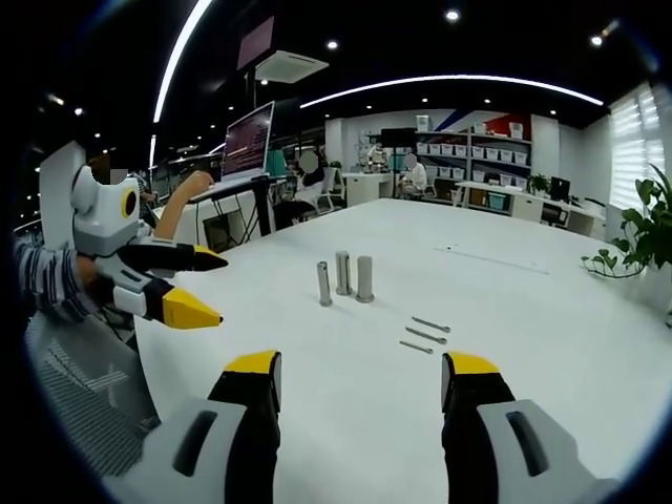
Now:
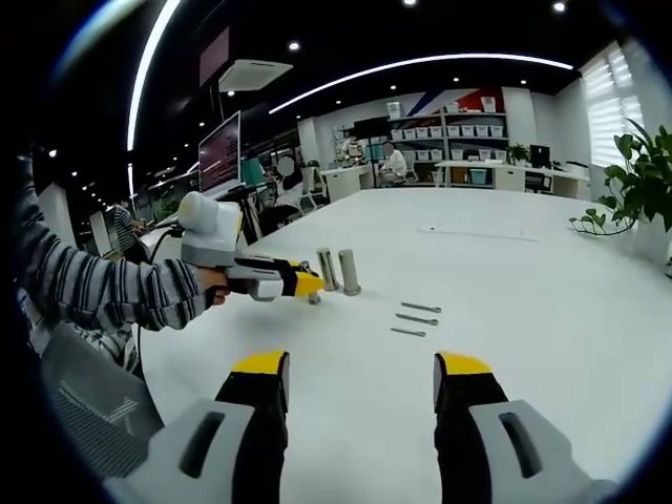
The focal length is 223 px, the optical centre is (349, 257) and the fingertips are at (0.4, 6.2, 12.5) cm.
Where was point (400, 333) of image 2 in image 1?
[408, 347]
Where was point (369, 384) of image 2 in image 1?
[373, 392]
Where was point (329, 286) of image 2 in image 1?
[342, 290]
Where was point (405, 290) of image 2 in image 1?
[416, 304]
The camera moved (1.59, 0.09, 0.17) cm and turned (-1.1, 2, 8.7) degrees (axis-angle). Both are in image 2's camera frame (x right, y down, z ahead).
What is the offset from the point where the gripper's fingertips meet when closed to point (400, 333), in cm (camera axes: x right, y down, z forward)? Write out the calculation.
In image 1: (408, 347)
Lens distortion: too large to triangulate
Estimated depth ≈ 23.2 cm
Right of the camera ≈ 5.6 cm
Down from the camera ≈ 8.4 cm
From the fingertips = (right, down, depth) - fingertips = (5.6, 8.4, 23.2) - (0.4, 6.2, 12.5) = (5.2, 2.2, 10.7) cm
Between the fingers? no
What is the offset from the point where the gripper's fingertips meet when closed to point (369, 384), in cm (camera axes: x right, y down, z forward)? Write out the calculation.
In image 1: (373, 392)
Lens distortion: too large to triangulate
Estimated depth ≈ 17.8 cm
Right of the camera ≈ 1.8 cm
Down from the camera ≈ 11.6 cm
From the fingertips = (right, down, depth) - fingertips = (1.8, 11.6, 17.8) - (0.4, 6.2, 12.5) = (1.4, 5.4, 5.3) cm
Between the fingers? no
